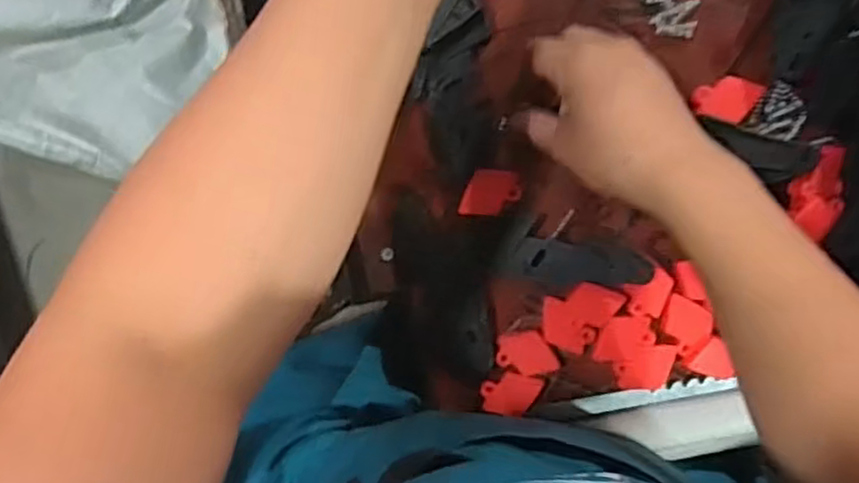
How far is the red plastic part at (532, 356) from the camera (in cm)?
47.1
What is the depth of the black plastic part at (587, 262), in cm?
45.7
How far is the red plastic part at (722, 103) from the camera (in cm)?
44.3
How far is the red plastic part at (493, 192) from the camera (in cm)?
45.7
